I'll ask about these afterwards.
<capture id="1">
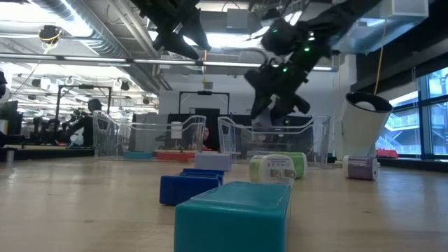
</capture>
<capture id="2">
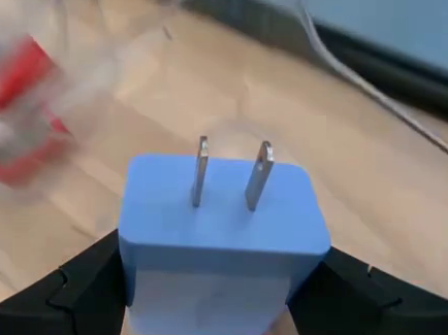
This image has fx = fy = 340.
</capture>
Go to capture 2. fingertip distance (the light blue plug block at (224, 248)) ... 3.4 cm
